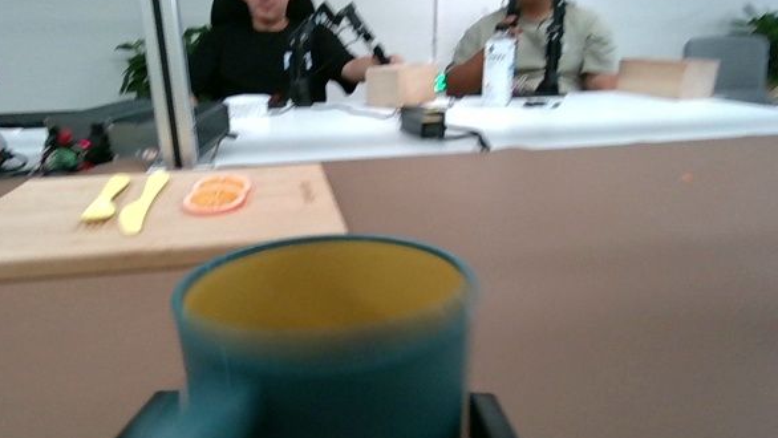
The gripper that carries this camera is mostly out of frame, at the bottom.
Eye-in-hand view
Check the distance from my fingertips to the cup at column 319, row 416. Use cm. approximately 6.0 centimetres
